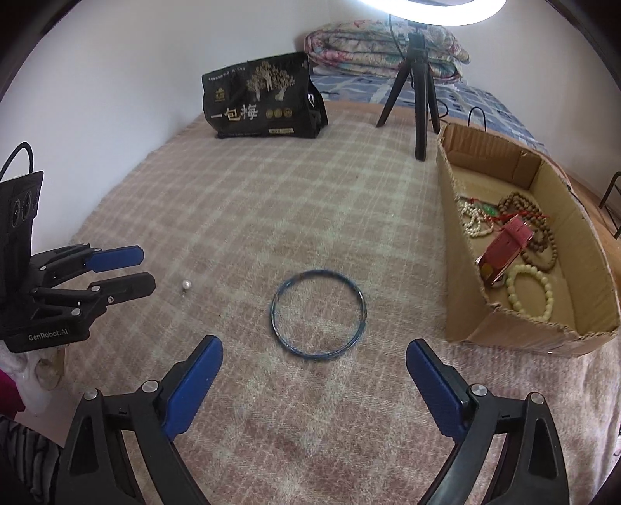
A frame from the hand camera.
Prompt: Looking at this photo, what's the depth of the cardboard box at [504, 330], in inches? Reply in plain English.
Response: The cardboard box at [504, 330] sits 3.9 inches from the camera.

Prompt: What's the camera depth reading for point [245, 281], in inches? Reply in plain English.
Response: The distance between the camera and point [245, 281] comes out to 7.8 inches.

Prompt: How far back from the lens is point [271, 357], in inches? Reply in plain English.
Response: The camera is separated from point [271, 357] by 6.2 inches.

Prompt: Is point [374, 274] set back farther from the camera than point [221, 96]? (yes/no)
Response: No.

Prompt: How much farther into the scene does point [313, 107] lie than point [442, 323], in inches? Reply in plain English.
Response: Measured from the camera, point [313, 107] sits behind point [442, 323] by 6.5 inches.

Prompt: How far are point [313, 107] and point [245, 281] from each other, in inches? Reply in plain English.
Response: The segment joining point [313, 107] and point [245, 281] has a length of 11.9 inches.

